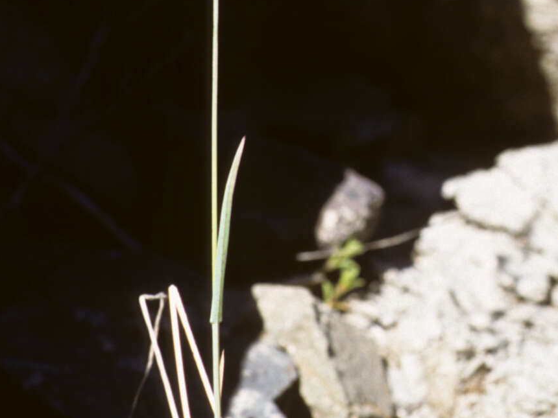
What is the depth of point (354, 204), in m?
1.957
